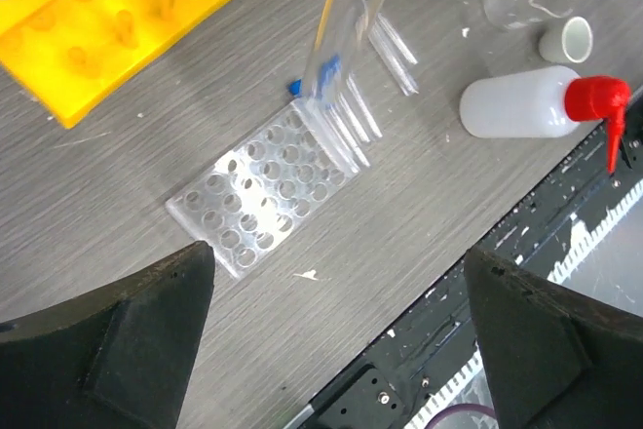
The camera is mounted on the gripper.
How far does the TCP still need to travel forward to reach the level of the yellow tube rack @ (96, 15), in centimetres? Format: JSON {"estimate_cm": 19}
Determine the left-right offset of the bottle @ (532, 103) from the fingertips. Give it in centimetres. Format: JSON Use signs: + is right. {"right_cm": 16}
What's the along-axis gap between the gripper tips and the bottle @ (532, 103), in centimetres? Format: JSON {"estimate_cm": 20}
Which side of the fingers is the yellow tube rack on, and how far over, in centimetres? Format: JSON Positive means right. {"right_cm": -16}
